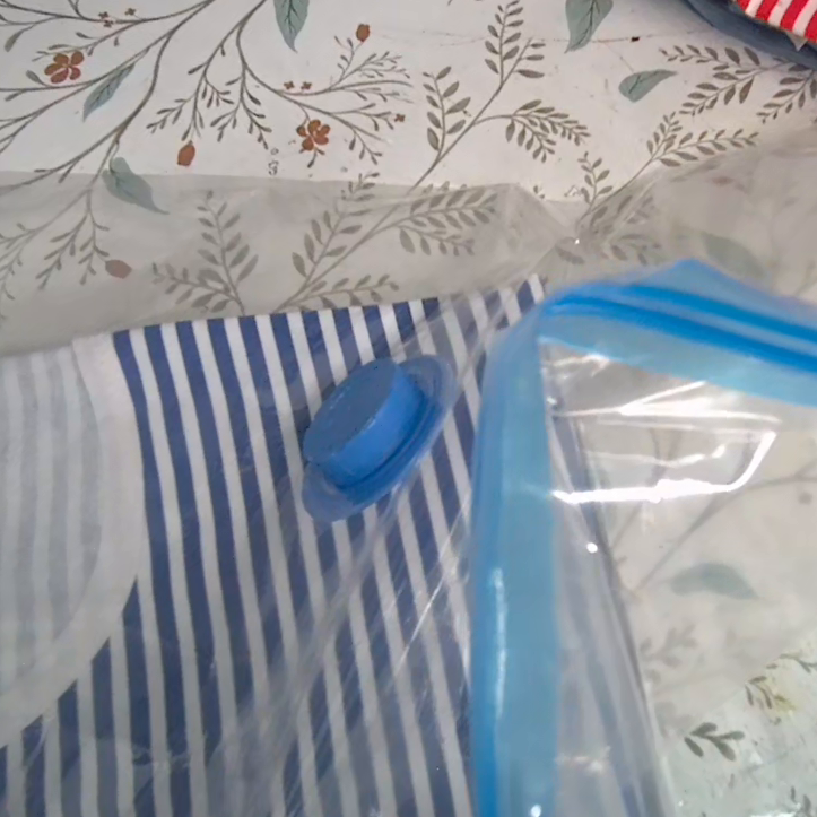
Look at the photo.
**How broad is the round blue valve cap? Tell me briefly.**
I'd put it at 0.035 meters.

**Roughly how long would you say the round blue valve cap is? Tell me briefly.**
0.058 meters end to end.

